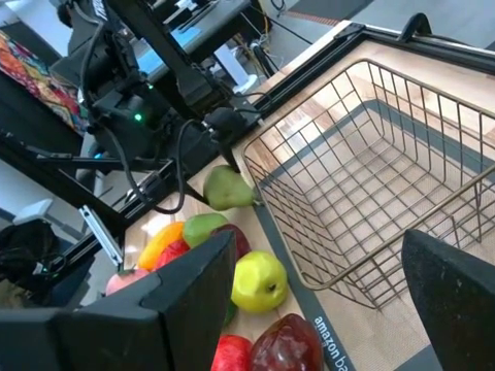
Would you mind estimating how wide the pear near x=227, y=190 is, in mm?
=> 69
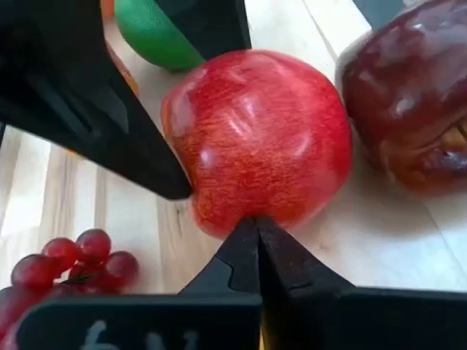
Would you mind estimating how wide the red apple near x=256, y=122 is, in mm?
=> 64
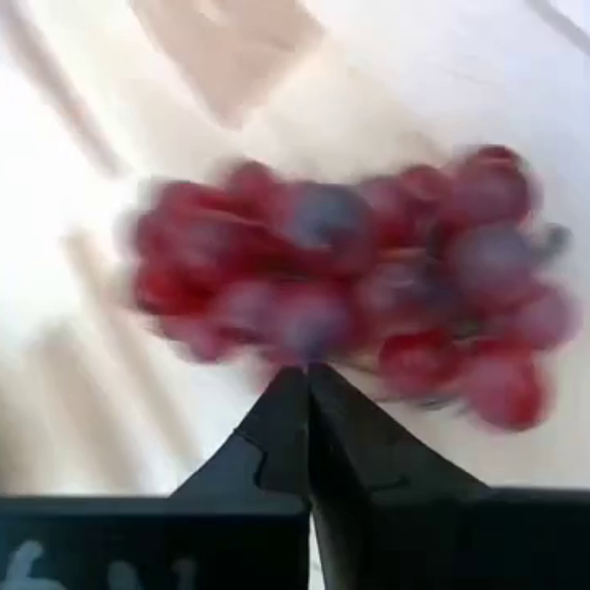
Would you mind estimating how wide the dark red fruit near x=502, y=387 is, in mm?
=> 18
